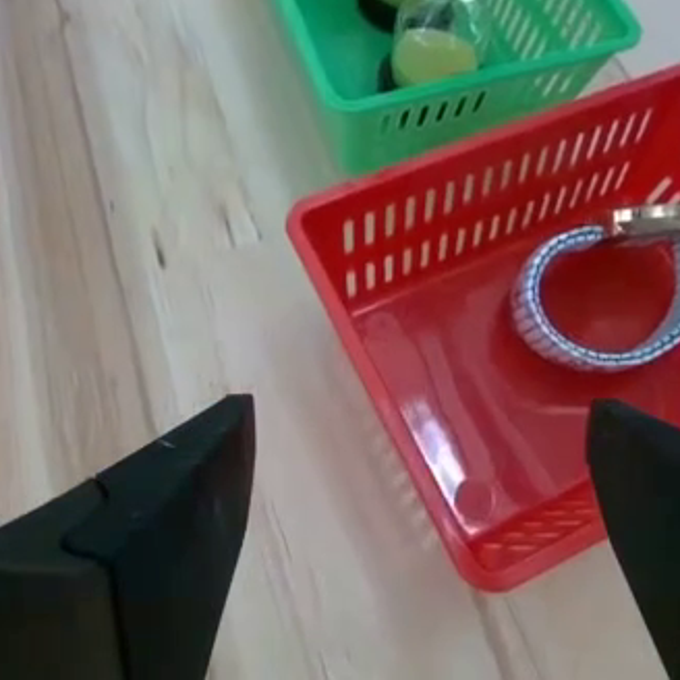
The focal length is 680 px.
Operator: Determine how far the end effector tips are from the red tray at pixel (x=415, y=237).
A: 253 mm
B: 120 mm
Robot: B
